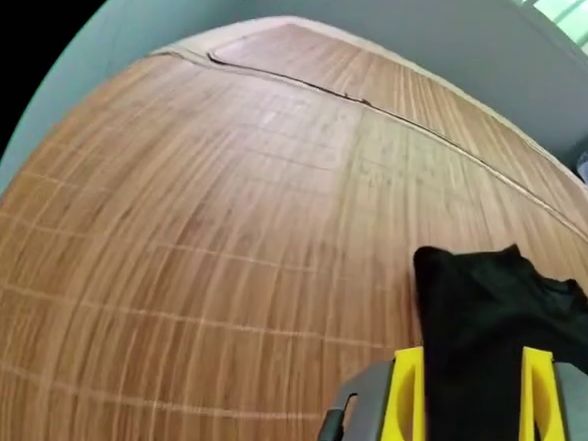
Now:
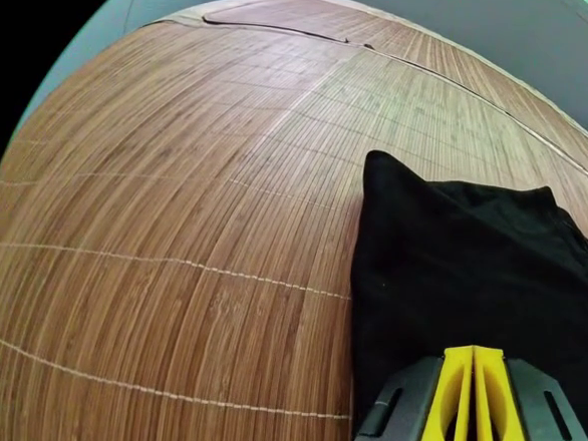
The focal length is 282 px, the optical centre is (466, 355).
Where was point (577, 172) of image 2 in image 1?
[538, 208]
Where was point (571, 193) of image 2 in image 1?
[532, 235]
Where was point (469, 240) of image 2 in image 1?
[466, 301]
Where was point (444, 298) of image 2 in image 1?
[458, 345]
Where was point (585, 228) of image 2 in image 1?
[543, 266]
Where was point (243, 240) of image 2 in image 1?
[338, 316]
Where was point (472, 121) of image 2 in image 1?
[455, 181]
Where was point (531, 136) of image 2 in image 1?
[500, 182]
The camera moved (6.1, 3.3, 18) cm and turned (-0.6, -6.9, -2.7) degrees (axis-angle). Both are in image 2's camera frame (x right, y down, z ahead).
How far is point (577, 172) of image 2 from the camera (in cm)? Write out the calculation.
Match in image 1: (538, 208)
Lens distortion: too large to triangulate
Estimated depth ≈ 77.5 cm
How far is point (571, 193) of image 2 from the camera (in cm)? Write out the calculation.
Match in image 1: (532, 235)
Lens distortion: too large to triangulate
Estimated depth ≈ 62.8 cm
